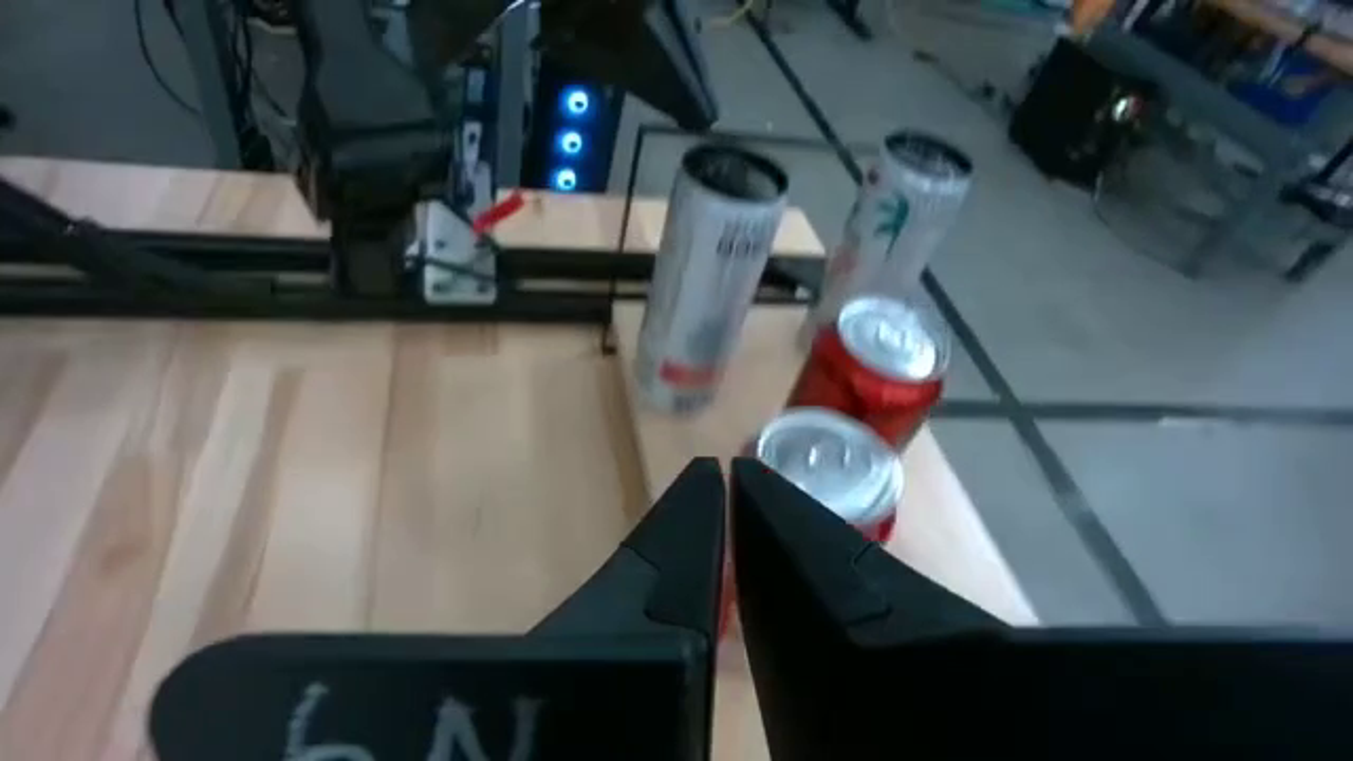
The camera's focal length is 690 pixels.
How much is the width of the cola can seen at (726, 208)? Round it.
It's about 6 centimetres across.
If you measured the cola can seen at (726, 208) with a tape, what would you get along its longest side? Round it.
I'd say 16 centimetres.
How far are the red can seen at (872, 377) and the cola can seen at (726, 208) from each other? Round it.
Estimated: 11 centimetres.
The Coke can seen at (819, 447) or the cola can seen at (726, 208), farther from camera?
The cola can is deeper.
